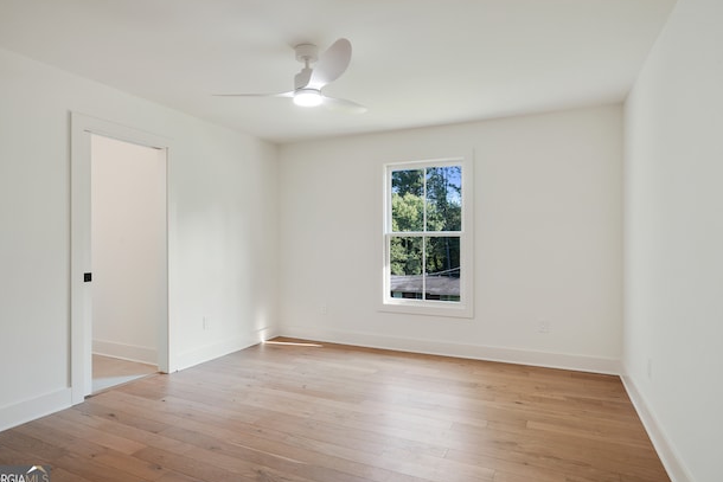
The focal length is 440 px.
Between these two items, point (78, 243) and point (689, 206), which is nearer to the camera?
point (689, 206)

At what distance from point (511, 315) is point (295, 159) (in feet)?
10.3

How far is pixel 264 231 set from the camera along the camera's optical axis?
5363mm

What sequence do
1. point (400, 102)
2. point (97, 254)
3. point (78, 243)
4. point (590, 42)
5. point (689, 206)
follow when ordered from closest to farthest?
1. point (689, 206)
2. point (590, 42)
3. point (78, 243)
4. point (400, 102)
5. point (97, 254)

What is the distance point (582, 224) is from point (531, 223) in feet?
1.46

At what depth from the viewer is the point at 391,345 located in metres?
4.92

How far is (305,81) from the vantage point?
2701 mm

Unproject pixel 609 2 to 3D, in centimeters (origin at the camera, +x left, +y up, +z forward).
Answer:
(-128, 123, 225)

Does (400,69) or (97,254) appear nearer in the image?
(400,69)

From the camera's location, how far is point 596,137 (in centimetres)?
404

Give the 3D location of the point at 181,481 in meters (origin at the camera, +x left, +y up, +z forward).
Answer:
(0.92, -1.24, 2.23)

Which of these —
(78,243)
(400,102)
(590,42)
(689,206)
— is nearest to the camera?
(689,206)

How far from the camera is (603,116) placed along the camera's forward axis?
13.2 feet

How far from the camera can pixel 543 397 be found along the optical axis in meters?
3.42

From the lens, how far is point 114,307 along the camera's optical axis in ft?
15.1

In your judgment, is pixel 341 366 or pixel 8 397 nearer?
pixel 8 397

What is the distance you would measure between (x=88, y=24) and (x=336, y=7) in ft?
4.65

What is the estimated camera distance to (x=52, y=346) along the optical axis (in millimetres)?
3075

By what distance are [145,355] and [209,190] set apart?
1.81 m

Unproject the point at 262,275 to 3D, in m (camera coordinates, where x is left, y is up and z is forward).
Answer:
(1.22, -0.42, 5.32)

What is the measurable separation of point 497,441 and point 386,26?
255 cm

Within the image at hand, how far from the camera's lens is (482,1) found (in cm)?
222

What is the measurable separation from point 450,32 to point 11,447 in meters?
3.56
